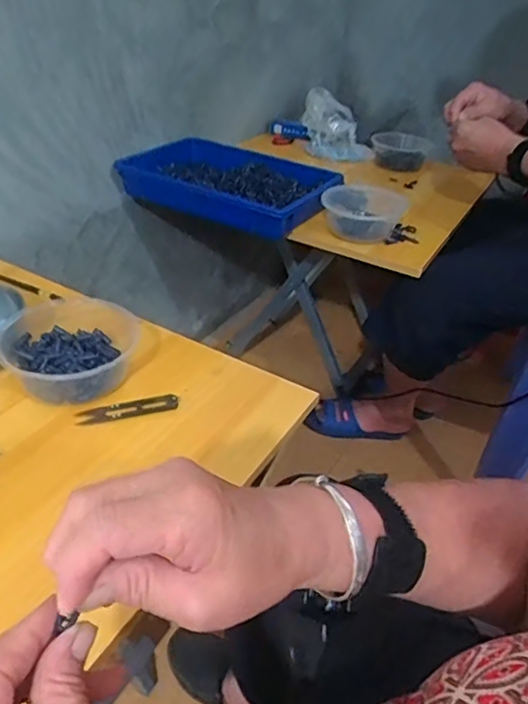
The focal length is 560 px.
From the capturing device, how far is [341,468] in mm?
1136

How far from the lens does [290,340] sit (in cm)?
135.0

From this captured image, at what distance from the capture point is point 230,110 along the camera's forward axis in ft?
3.624

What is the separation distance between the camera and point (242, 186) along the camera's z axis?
0.947 m

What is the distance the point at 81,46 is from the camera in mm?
817

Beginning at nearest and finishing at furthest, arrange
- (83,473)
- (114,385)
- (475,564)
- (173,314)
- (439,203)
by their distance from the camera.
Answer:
(475,564), (83,473), (114,385), (439,203), (173,314)

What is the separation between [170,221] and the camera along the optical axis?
1.111 metres

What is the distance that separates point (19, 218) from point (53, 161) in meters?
0.104

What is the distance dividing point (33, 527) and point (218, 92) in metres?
0.881

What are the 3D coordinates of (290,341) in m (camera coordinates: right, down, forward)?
(0.064, -0.025, 1.350)

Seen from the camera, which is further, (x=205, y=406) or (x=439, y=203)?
(x=439, y=203)

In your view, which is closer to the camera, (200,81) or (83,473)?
(83,473)

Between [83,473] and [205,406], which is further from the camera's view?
[205,406]

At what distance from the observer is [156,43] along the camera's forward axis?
2.954ft

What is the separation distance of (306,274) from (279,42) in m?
0.499

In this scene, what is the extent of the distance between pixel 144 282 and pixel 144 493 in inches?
37.64

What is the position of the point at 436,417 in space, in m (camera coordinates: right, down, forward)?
(0.365, 0.139, 1.184)

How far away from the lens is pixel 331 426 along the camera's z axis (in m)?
1.169

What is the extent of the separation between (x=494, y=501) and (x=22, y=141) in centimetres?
78.1

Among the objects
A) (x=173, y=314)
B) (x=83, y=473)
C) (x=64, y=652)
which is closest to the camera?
(x=64, y=652)

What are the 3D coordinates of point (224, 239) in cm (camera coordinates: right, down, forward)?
(-8.5, -24.3, 121.3)

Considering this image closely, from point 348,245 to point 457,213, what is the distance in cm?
24.5

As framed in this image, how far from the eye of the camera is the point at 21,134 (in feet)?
2.622
